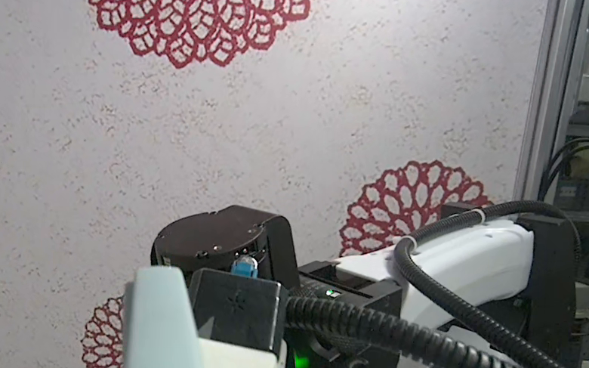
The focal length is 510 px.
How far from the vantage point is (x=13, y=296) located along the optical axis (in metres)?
0.667

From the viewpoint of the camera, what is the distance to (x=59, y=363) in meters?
0.684

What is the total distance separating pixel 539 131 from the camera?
0.739m

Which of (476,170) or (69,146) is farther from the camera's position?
(476,170)

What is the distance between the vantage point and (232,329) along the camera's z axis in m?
0.149

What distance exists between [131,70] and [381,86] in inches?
13.05

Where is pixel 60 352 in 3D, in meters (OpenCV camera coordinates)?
(-0.348, 0.235, 0.683)

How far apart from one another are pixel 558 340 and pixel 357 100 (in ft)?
1.162

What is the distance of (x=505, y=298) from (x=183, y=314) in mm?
440

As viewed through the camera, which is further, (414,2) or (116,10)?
(414,2)

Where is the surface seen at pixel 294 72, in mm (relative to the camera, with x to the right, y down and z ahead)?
(-9, -135, 711)

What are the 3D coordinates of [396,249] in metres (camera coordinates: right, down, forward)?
(0.068, 0.047, 0.400)

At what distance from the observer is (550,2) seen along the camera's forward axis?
0.748 m

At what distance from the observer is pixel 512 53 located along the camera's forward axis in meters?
0.752

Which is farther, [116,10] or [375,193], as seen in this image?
[375,193]

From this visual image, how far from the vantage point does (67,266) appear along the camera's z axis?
2.222 feet

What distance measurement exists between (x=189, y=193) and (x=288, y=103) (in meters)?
0.174

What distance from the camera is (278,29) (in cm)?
70.4

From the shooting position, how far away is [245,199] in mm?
712

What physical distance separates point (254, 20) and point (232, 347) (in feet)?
1.994

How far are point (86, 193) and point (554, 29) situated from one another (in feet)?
2.021
